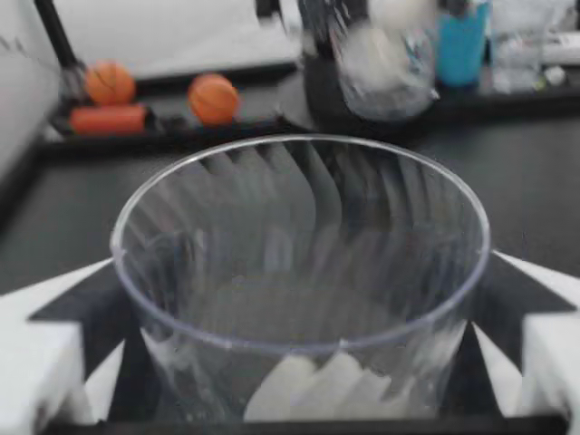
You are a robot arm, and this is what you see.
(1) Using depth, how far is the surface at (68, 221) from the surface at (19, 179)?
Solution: 11.6 cm
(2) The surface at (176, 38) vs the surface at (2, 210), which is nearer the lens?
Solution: the surface at (2, 210)
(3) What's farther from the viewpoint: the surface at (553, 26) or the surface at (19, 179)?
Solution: the surface at (553, 26)
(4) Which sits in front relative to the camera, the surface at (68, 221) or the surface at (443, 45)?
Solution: the surface at (68, 221)
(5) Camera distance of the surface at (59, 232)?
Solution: 61.3 cm
